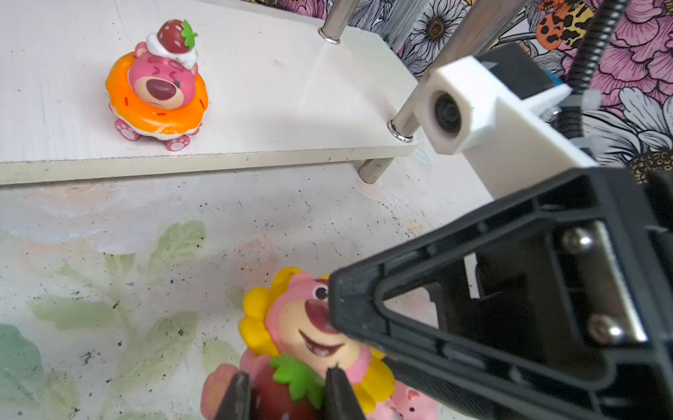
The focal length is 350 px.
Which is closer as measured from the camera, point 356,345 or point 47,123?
point 356,345

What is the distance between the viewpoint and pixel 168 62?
173 mm

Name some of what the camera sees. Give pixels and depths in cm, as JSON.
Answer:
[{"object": "yellow-rimmed toy", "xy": [304, 320], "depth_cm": 11.2}]

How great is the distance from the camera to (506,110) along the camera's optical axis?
0.150m

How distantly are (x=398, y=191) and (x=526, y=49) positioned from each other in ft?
1.290

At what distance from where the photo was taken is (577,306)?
0.108 metres

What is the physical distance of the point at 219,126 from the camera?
0.804ft

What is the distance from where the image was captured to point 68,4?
0.777 ft

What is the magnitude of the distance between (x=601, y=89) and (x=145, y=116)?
0.636 meters

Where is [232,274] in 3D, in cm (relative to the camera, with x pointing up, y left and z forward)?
(-4.5, 8.0, 25.9)

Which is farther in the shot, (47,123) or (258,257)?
(258,257)

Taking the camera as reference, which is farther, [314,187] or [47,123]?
[314,187]

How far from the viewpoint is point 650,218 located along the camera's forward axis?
0.111 m

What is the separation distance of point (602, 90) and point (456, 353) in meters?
0.618

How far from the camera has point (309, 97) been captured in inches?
12.98

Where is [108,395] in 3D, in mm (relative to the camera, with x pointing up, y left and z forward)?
(-95, 124, 180)

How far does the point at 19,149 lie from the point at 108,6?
163 millimetres

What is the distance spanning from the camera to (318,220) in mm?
338
